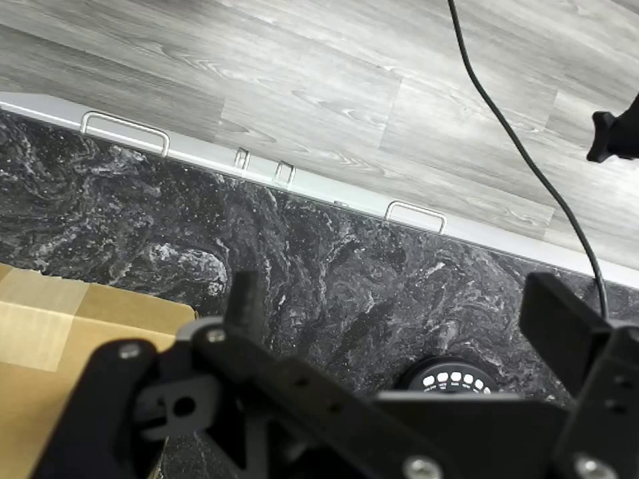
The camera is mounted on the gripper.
1. The spot at pixel (423, 304) farther than the spot at pixel (51, 275) by? Measure in meters. Answer in a sentence.
That's about 0.144 meters.
2. The spot at pixel (258, 63) farther than the spot at pixel (89, 370) by? Measure in meters. Answer in a sentence.
That's about 1.234 meters.
3. The spot at pixel (204, 43) farther than the spot at pixel (161, 189) by? Measure in meters. Answer in a sentence.
That's about 0.760 meters.
4. what depth is the spot at pixel (506, 243) at
Measure in meters. Tell me briefly.
Estimated at 0.707 meters.
5. How far is the spot at pixel (423, 304) to the spot at pixel (161, 189)? Measure in meters. Tell me briefly.
About 0.365 meters.
